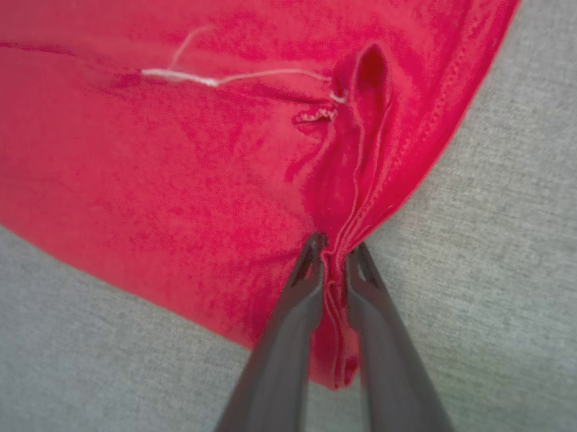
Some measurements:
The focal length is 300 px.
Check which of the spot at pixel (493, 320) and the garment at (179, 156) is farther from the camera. garment at (179, 156)
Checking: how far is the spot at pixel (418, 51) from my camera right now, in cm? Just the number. 9
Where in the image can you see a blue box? Blue box not found
